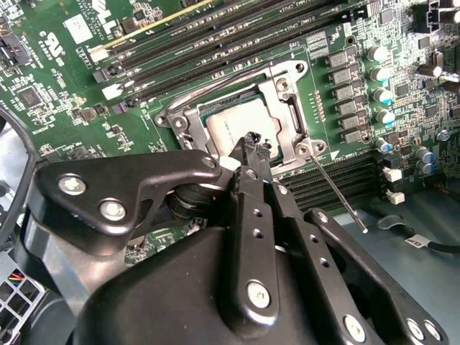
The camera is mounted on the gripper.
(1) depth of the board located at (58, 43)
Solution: 0.168 m
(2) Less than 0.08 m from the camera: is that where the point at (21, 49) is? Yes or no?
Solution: no
